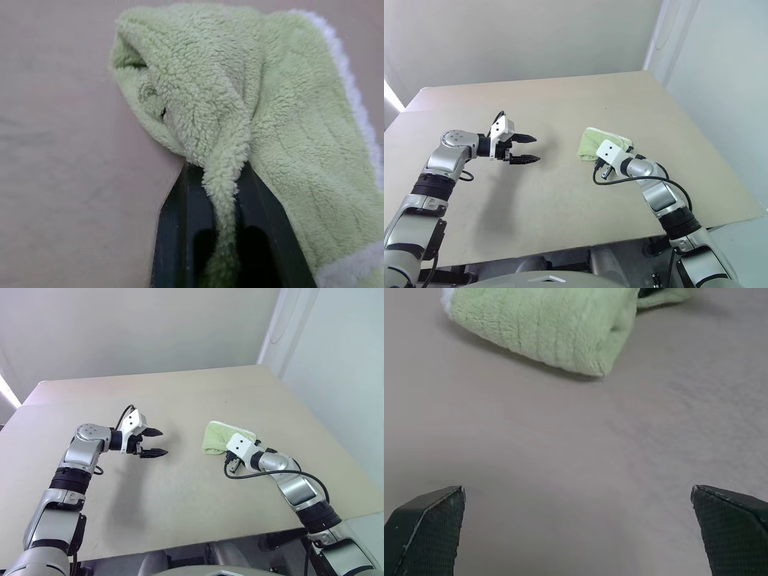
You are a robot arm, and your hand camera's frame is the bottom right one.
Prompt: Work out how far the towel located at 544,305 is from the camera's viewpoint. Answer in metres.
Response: ~0.198 metres

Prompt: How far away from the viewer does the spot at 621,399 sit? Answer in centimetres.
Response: ~20.0 centimetres

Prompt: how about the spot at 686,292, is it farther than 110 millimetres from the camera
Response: Yes

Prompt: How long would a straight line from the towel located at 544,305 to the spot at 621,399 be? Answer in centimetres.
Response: ~6.3 centimetres

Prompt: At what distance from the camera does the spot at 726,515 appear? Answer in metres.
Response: ~0.086 metres

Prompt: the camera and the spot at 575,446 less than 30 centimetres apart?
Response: Yes

